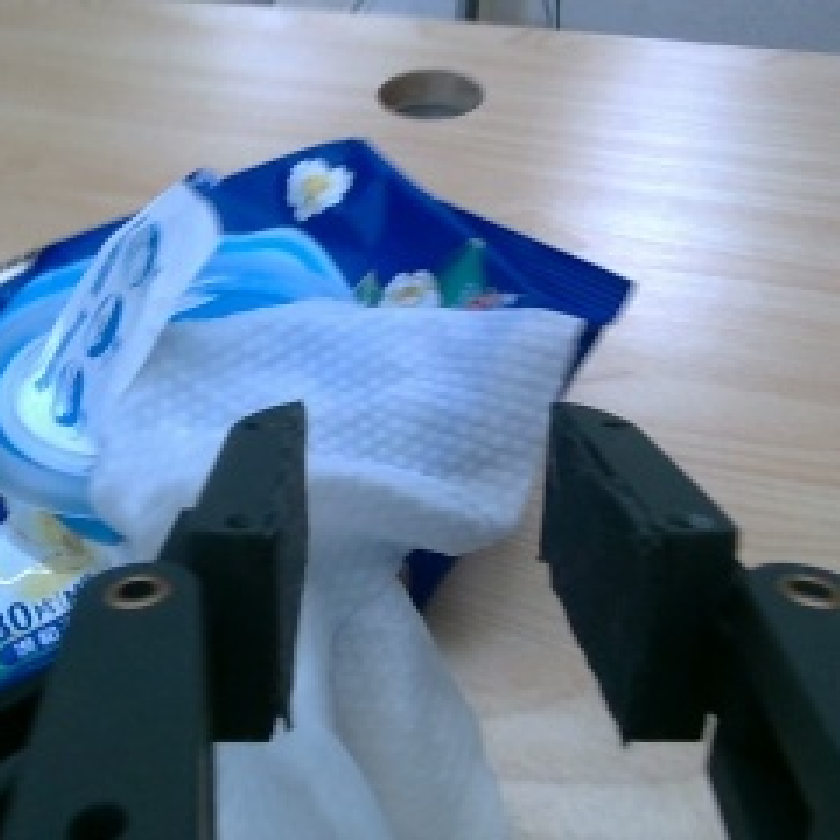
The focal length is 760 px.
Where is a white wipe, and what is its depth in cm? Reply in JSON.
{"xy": [425, 386], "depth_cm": 16.3}
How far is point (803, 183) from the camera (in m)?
0.30
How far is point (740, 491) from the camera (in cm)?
20.3
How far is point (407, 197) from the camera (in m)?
0.21
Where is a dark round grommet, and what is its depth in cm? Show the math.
Location: (425, 96)
Edge pixels: (379, 94), (481, 94)
Size in the image = 481 − 379 = 102 px
Actual size ≈ 4.7 cm
Depth = focal length × actual size ÷ size in the image = 760 × 4.7 ÷ 102 = 35.0 cm
